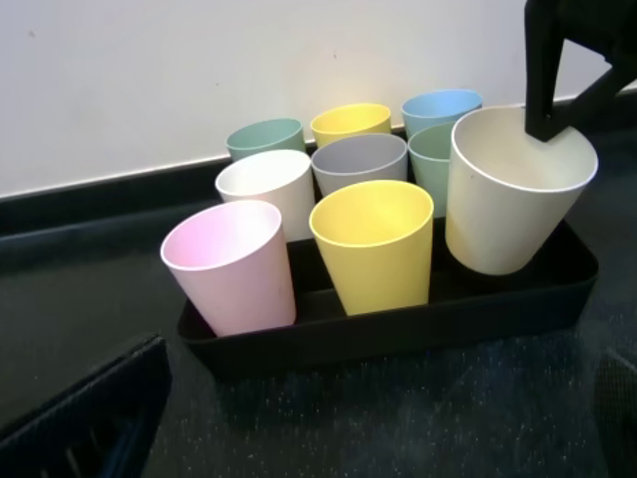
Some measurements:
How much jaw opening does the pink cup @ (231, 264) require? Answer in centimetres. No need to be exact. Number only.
7
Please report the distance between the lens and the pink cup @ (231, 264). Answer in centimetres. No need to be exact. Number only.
25
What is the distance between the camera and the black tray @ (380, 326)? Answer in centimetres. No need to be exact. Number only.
27
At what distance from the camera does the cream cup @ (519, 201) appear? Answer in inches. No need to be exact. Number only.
9
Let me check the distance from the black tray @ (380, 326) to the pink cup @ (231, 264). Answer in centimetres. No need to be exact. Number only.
10
